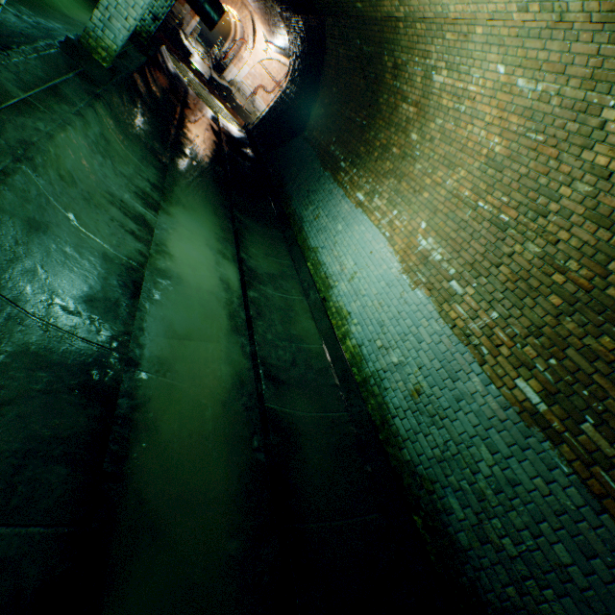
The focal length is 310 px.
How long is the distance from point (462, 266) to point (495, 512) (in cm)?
296

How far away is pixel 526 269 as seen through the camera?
3.72m

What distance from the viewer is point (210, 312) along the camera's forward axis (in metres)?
4.20

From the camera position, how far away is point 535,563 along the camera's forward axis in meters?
2.72

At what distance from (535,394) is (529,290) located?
47.3 inches

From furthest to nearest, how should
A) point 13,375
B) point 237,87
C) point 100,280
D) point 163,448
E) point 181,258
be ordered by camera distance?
point 237,87 > point 181,258 > point 100,280 > point 163,448 > point 13,375

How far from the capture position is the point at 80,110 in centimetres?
390

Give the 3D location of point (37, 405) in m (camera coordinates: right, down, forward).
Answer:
(-1.67, 0.60, 1.90)

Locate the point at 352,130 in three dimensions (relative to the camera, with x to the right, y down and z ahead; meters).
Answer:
(1.17, -4.64, 8.04)

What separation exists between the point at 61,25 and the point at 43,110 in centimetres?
436

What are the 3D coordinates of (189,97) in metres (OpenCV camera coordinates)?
(-4.66, -8.31, 12.16)

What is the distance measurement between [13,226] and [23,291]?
1.77 feet

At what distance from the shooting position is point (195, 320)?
3848mm

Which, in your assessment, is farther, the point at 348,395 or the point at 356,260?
the point at 356,260

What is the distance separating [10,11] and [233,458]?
742 centimetres

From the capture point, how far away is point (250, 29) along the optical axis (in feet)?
76.3

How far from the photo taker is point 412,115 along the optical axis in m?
5.86

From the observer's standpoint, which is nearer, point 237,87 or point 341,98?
point 341,98

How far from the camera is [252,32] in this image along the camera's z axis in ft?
76.7

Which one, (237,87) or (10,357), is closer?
(10,357)

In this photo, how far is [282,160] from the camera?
35.0ft

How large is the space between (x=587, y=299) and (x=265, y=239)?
592 cm

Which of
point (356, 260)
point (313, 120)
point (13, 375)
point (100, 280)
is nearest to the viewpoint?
point (13, 375)
